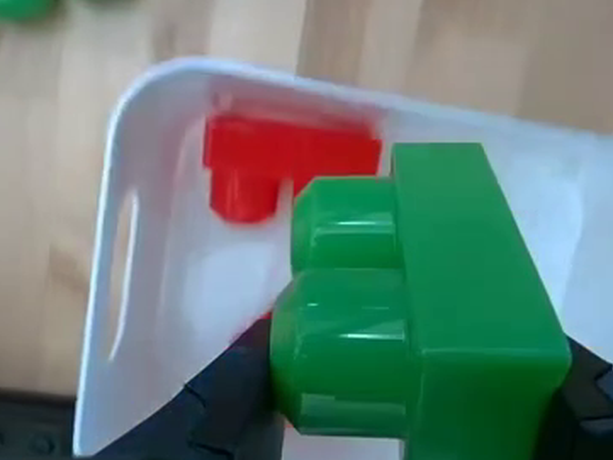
Estimate the camera's range to the point at (579,119). Answer: Estimated at 0.244m.
Report the depth value at the green block at (420,338). Answer: That's 0.072m.
Could you estimate how far the point at (28,119) is from the camera? Answer: 0.225m.
I'm wondering how far the green block at (420,338) is from the point at (28,119). Answer: Around 0.209m.
